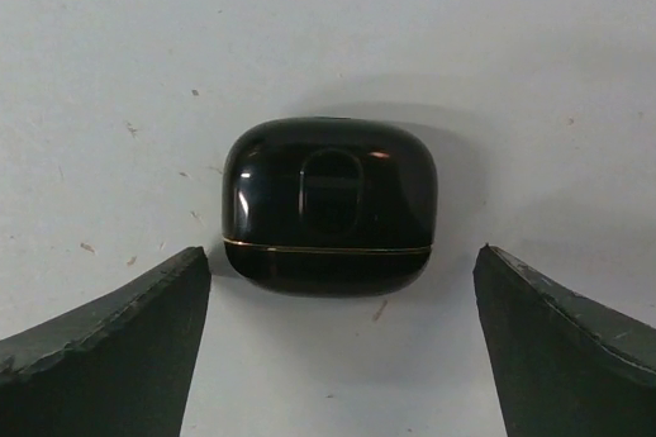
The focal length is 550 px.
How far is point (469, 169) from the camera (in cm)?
14.9
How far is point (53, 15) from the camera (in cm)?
13.7
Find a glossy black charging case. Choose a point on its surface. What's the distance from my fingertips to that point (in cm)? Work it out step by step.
Where the fingertips would meet: at (340, 259), depth ≈ 14.9 cm
Glossy black charging case: at (328, 177), depth ≈ 12.8 cm
Forward = object depth - fingertip depth = 12.8 - 14.9 = -2.1 cm
Right of the fingertips ≈ -0.3 cm
Down from the fingertips ≈ -2.1 cm
Total distance = √(forward² + right² + down²) = √((-2.1)² + (-0.3)² + (-2.1)²) = 3.0 cm
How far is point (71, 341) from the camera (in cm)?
8.3
